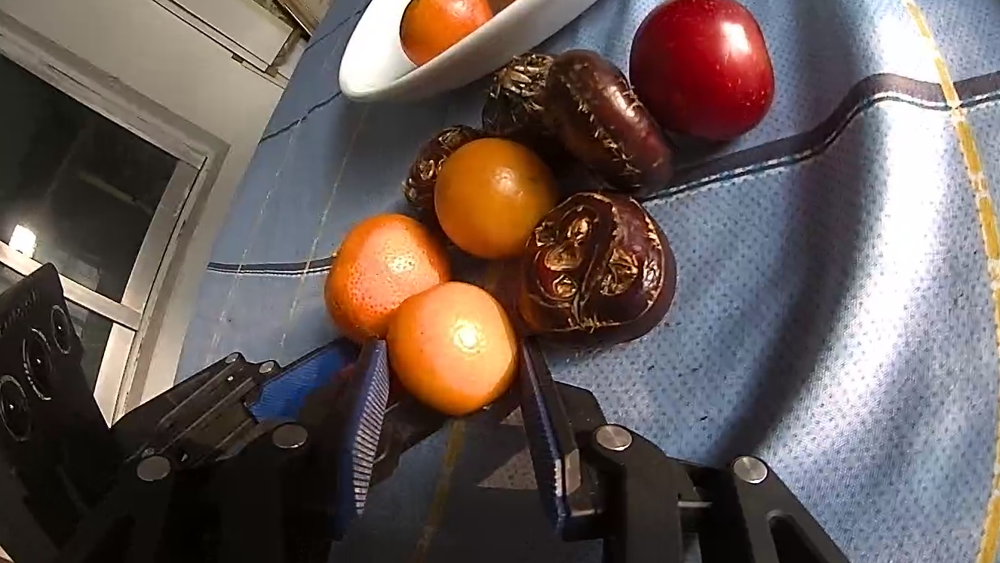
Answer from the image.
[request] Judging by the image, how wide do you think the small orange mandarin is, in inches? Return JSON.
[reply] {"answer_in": 1.3}
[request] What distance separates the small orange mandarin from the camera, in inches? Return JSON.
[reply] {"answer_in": 4.4}
